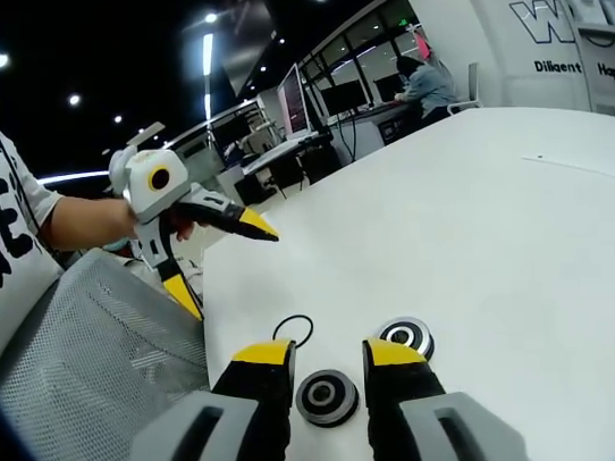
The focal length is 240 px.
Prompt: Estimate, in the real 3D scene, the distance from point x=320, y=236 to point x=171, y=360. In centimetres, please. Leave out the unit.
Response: 27

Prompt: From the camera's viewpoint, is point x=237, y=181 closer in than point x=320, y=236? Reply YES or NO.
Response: NO

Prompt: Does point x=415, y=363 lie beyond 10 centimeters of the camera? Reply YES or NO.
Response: NO

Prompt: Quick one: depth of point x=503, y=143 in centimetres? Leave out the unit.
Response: 37

